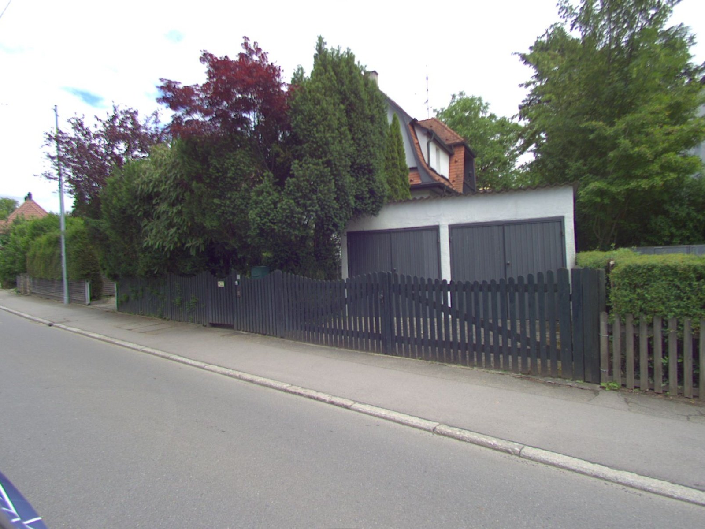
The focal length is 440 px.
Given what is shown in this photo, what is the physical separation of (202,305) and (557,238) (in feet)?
27.0

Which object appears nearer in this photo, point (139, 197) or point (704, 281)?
point (704, 281)

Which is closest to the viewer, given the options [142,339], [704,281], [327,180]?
[704,281]

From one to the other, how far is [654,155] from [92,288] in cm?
1904

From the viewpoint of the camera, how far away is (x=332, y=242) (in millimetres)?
10318

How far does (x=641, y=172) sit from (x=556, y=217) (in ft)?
7.97

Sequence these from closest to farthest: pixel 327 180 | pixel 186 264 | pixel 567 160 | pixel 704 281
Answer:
pixel 704 281 < pixel 327 180 < pixel 186 264 < pixel 567 160

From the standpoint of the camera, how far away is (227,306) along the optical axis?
11043 millimetres

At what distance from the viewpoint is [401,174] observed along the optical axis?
16.4m

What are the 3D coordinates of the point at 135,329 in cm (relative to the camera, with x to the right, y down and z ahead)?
(-543, 157, 1090)

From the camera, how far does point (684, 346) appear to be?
4.51 m

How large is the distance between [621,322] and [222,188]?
23.4 feet

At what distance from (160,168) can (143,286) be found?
404 centimetres

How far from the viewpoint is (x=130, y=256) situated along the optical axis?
12.7 meters

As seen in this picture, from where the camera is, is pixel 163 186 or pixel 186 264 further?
pixel 186 264

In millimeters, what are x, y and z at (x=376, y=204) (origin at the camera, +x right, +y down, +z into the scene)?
(550, -1313, 9978)

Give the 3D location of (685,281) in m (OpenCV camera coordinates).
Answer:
(3.41, 0.17, 4.56)

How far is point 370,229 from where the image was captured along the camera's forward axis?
10.9m

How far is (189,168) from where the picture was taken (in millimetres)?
8514

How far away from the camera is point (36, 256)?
902 inches

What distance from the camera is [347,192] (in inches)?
354

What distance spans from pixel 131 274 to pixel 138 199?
3.05 m

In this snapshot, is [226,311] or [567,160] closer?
[226,311]
